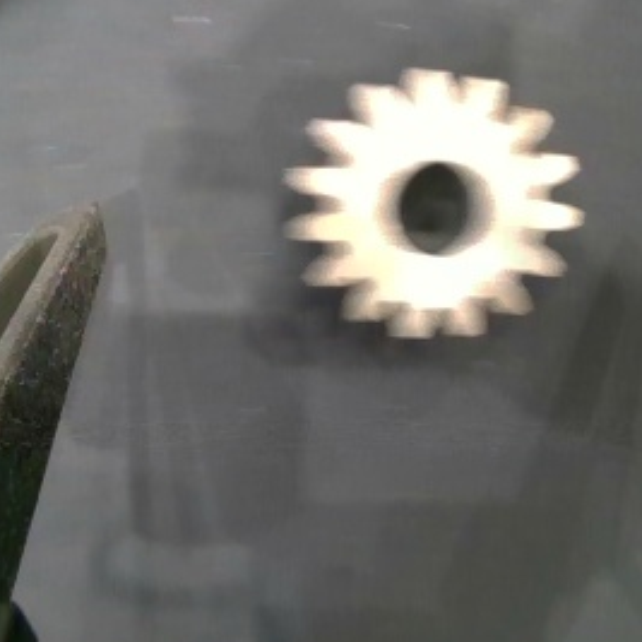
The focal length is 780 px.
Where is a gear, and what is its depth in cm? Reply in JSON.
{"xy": [431, 220], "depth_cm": 14.4}
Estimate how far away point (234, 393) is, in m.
0.154
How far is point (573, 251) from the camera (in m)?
0.143
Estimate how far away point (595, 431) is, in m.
0.151
